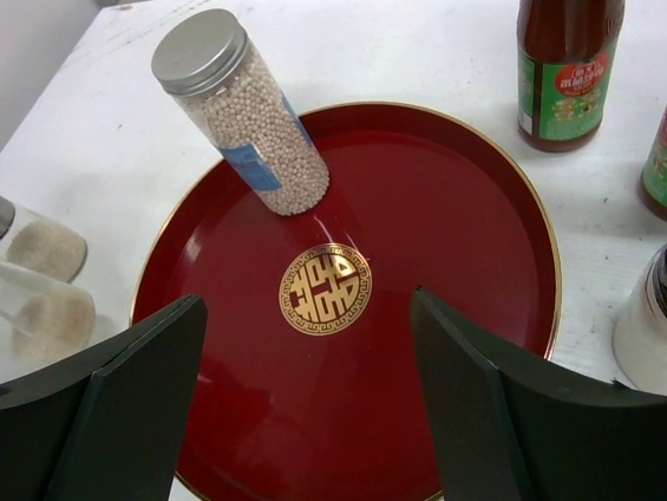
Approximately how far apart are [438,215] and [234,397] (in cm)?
18.8

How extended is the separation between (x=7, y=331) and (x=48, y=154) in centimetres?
33.2

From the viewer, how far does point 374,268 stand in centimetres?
32.4

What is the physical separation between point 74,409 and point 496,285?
0.854ft

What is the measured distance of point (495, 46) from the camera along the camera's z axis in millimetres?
384

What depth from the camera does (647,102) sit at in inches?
12.41

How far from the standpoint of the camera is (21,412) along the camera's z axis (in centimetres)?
5.9

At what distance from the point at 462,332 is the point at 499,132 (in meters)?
0.278

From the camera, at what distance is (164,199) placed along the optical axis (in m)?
0.437

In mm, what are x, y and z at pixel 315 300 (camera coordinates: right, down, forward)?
(-13, 35, 329)

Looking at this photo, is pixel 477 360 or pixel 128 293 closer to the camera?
pixel 477 360

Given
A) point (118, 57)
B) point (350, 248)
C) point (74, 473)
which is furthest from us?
point (118, 57)

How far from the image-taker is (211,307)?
35.7 cm

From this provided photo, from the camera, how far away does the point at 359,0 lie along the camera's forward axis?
1.555ft

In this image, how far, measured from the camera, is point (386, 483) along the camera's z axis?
259 mm

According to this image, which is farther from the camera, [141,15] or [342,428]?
[141,15]

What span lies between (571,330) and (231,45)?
249mm

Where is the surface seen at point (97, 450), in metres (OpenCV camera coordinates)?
(-0.040, 0.034, 0.078)

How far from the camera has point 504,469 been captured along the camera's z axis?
0.242 ft

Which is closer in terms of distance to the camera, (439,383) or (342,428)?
(439,383)

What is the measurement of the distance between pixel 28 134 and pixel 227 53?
0.485 metres

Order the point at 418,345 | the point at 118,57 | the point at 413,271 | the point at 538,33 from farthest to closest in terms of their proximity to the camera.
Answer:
the point at 118,57, the point at 413,271, the point at 538,33, the point at 418,345

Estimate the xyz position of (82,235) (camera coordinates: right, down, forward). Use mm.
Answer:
(-252, -15, 456)
